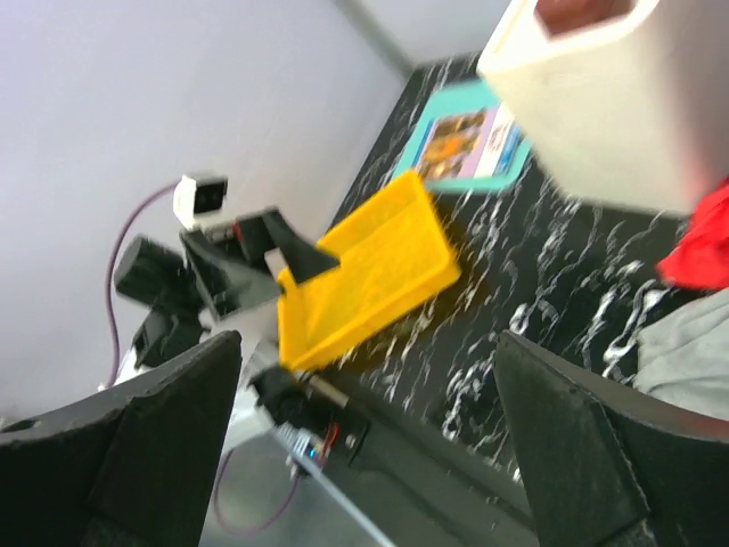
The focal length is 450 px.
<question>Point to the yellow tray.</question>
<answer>(365, 274)</answer>
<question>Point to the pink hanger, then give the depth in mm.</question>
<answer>no pink hanger in this image</answer>
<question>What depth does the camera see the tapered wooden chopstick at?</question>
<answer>tapered wooden chopstick not visible</answer>
